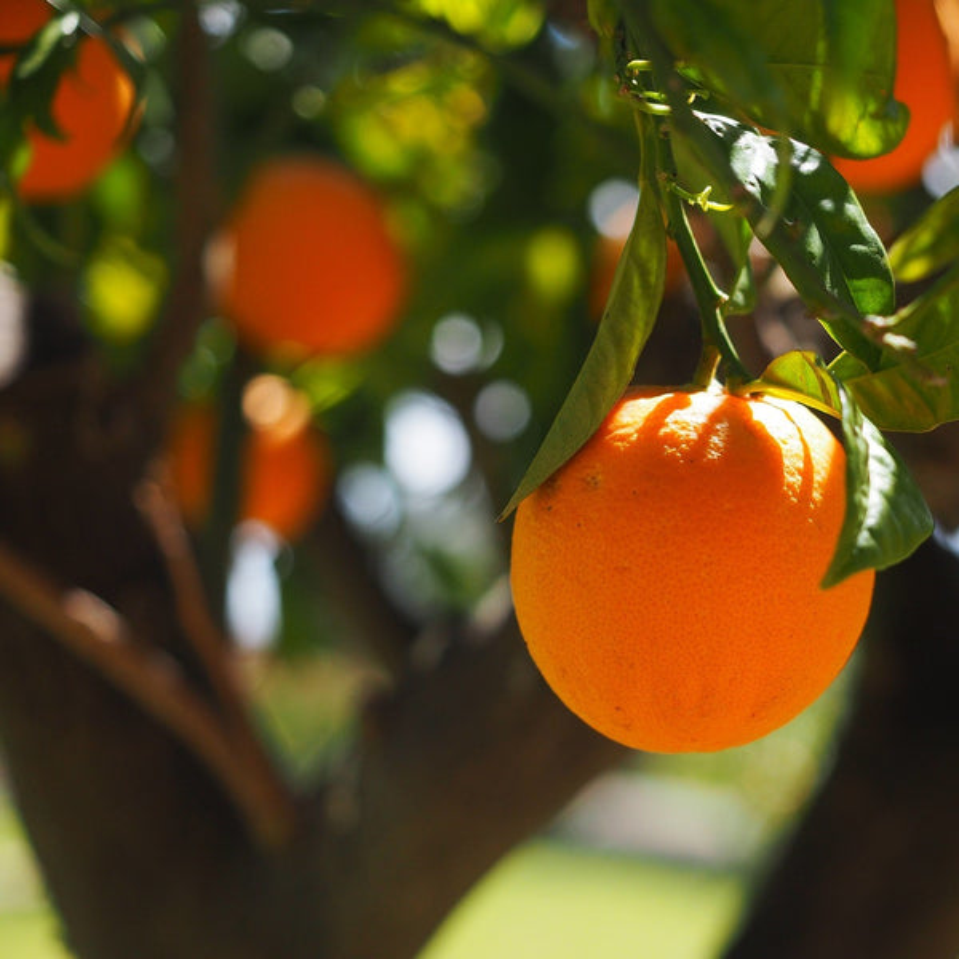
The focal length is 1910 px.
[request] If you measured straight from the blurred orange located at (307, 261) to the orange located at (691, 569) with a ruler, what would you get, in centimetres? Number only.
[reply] 45.2
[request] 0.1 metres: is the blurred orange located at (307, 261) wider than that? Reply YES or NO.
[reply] NO
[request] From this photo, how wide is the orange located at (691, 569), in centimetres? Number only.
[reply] 7.0
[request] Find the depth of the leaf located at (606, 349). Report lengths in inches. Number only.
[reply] 14.2
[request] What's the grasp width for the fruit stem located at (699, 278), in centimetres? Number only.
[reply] 0.4
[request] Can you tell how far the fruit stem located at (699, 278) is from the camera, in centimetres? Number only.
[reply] 36.9
